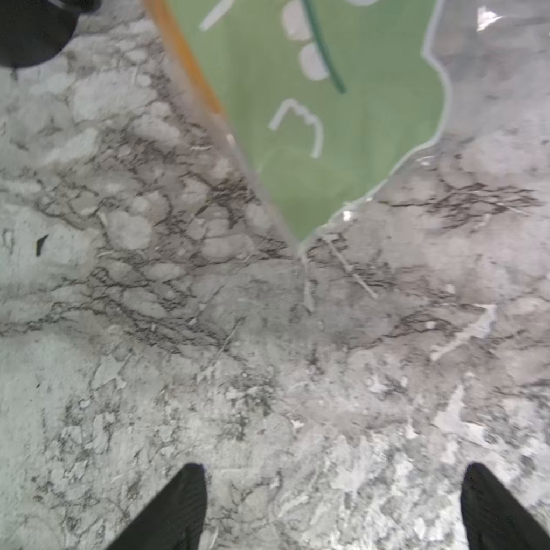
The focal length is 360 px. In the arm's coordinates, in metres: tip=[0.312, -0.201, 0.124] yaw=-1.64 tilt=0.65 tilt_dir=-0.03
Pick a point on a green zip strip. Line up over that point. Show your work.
Green zip strip: pixel (321, 46)
Spot straight below the gripper: (333, 409)
Offset right in the picture ≈ -0.004 m
Offset up in the picture ≈ 0.154 m
Picture right, in the arm's axes = (cos(yaw), sin(yaw)) = (cos(-1.64), sin(-1.64)) = (-0.069, -0.998)
Picture up, in the arm's axes = (-sin(yaw), cos(yaw)) = (0.998, -0.069)
Move = offset right · picture right + offset up · picture up = -0.004 · (-0.069, -0.998) + 0.154 · (0.998, -0.069) = (0.154, -0.007) m
Goal = tip + move = (0.312, -0.201) + (0.154, -0.007) = (0.466, -0.208) m
Distance to move = √(0.154² + (-0.007)²) = 0.154 m
Already lined up (within 0.02 m)? 0.154 ≥ 0.02, so no
